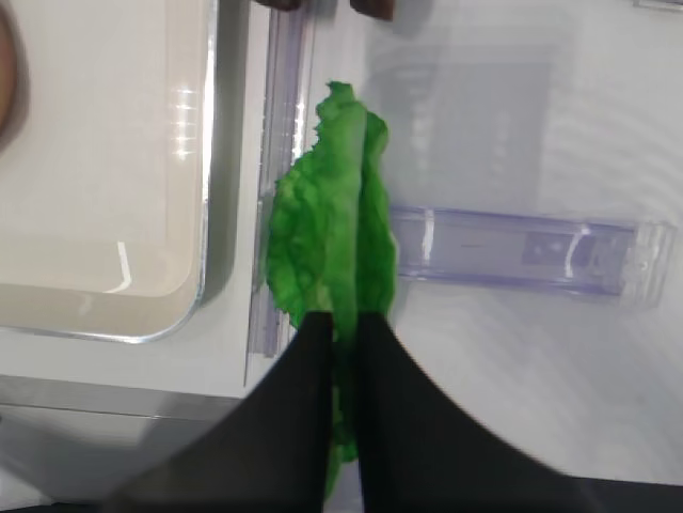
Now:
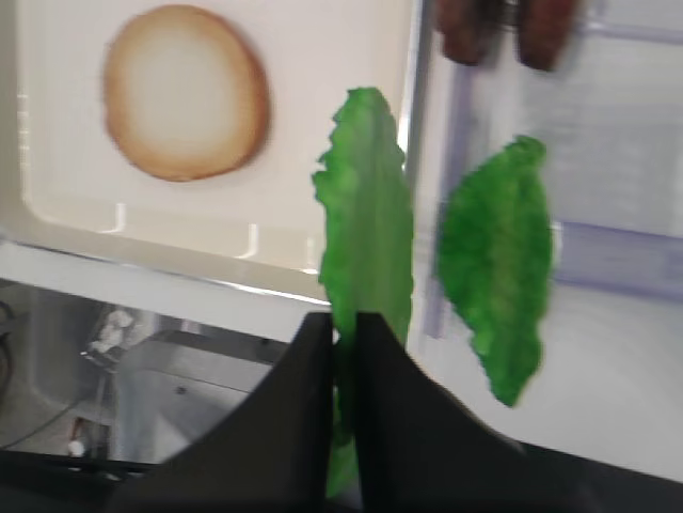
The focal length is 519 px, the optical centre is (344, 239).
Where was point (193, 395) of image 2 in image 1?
[21, 423]
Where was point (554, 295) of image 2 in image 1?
[408, 295]
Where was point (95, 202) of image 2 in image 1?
out of view
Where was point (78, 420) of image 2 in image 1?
out of view
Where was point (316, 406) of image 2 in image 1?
on the gripper
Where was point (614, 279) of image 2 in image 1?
[472, 268]
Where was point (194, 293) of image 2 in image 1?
out of view
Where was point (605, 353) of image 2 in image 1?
[467, 351]
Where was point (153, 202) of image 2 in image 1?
out of view
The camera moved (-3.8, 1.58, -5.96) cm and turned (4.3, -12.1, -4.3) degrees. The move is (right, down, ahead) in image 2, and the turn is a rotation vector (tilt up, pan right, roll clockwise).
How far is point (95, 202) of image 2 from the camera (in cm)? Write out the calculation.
Same point in image 1: out of view, so can't triangulate
Estimated depth ≈ 33.5 cm
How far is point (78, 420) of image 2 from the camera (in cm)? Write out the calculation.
Same point in image 1: out of view, so can't triangulate
Estimated depth ≈ 130.6 cm
